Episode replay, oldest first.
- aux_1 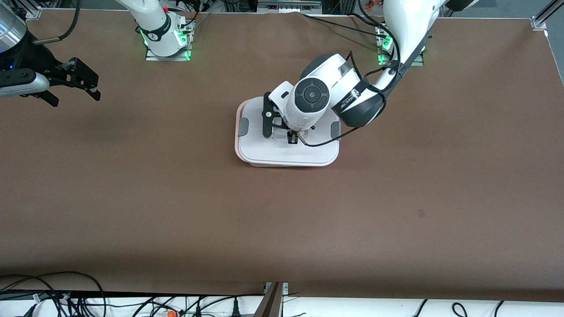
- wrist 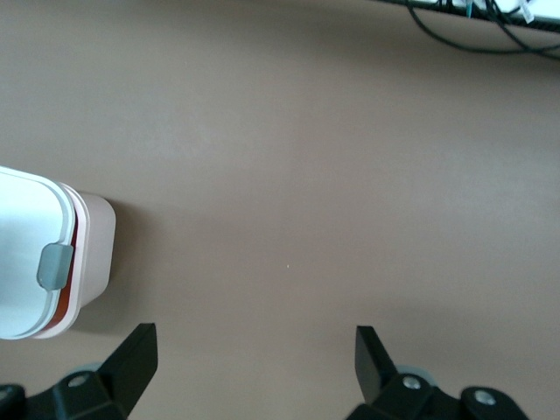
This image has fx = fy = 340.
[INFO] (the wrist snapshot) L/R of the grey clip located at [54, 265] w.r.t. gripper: left
